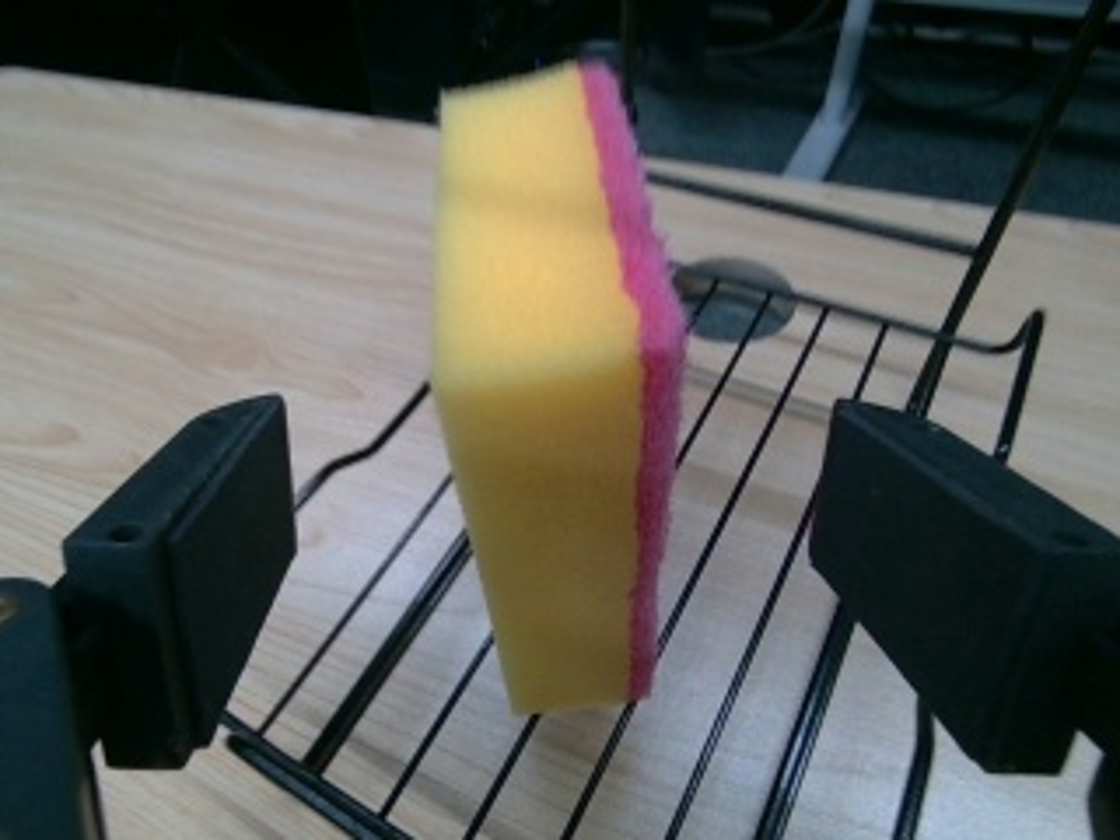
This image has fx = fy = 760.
Prompt: How wide is the upright sponge where the fingers would close on it? [mm]
Response: 29 mm

Prompt: What's the physical length of the upright sponge? [mm]
Response: 123 mm

Prompt: The upright sponge is how far from the camera? [mm]
Response: 88 mm

